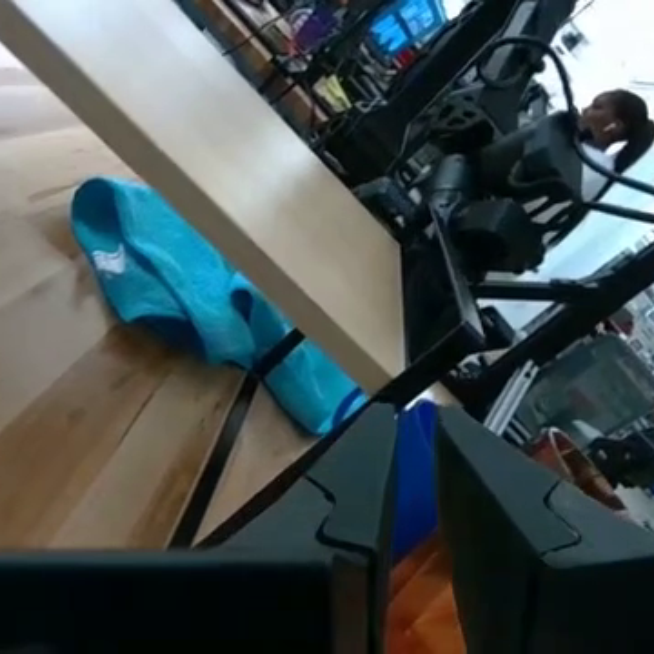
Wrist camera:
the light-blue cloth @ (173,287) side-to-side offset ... Left: 136 millimetres
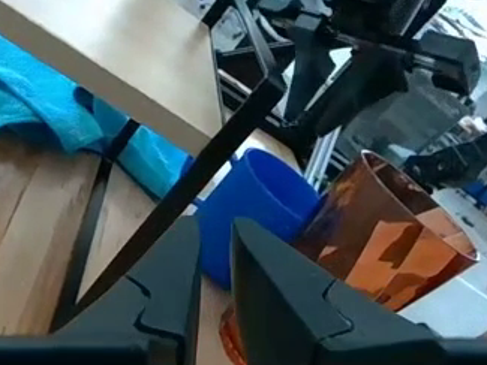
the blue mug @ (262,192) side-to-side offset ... Right: 52 millimetres
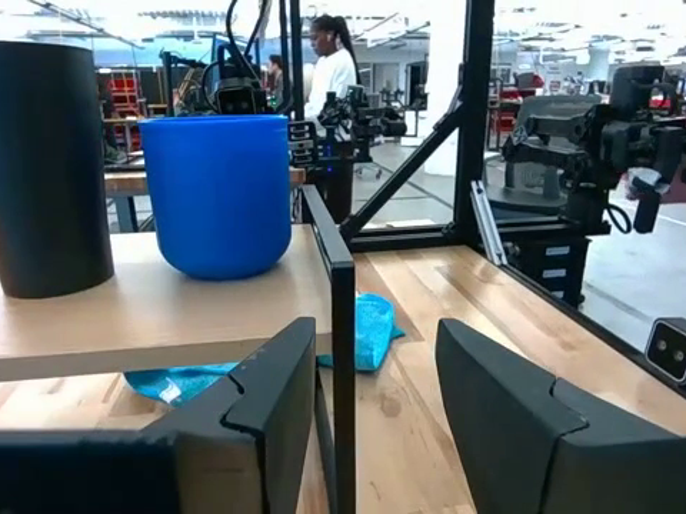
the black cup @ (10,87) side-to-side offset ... Left: 165 millimetres
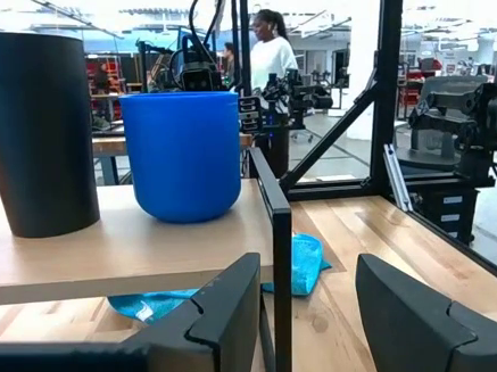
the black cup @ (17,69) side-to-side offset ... Left: 165 millimetres
